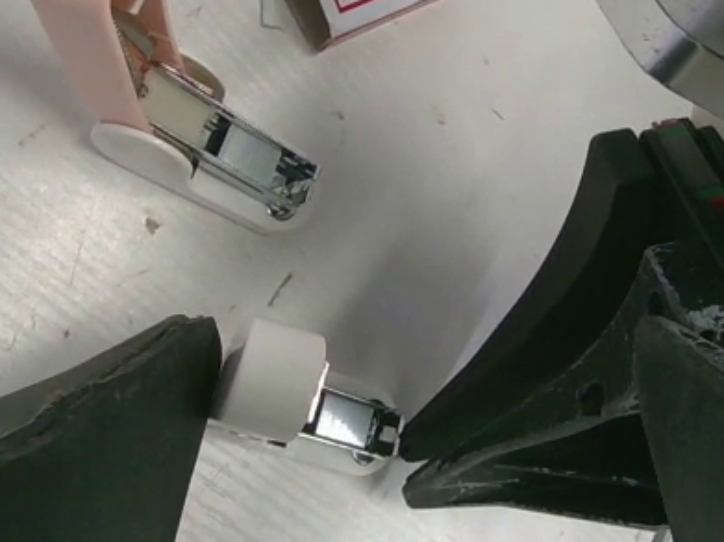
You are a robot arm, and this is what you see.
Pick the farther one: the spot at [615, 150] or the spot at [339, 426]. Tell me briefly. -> The spot at [339, 426], by depth.
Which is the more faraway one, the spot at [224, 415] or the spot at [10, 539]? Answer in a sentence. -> The spot at [224, 415] is the farther one.
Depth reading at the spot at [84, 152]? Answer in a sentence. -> The camera is 7.6 inches from the spot at [84, 152].
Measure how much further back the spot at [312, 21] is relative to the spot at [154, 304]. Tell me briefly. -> By about 1.2 inches.
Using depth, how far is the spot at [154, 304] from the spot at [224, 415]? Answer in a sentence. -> It's about 2.0 inches.
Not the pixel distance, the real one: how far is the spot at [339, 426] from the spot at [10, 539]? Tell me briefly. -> About 5.0 inches, straight-line.
